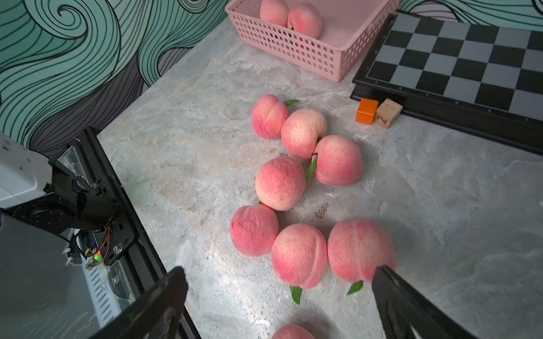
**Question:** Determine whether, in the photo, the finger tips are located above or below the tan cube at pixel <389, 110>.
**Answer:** below

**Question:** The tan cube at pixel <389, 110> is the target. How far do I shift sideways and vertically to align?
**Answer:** right: 18.6 centimeters; up: 2.6 centimeters

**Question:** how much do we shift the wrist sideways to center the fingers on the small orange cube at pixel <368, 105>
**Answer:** right: 15.7 centimeters

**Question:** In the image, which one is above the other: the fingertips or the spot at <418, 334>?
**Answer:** the fingertips

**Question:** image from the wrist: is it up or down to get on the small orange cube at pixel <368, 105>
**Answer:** up

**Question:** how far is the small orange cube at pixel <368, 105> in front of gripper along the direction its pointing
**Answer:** 28.1 centimeters

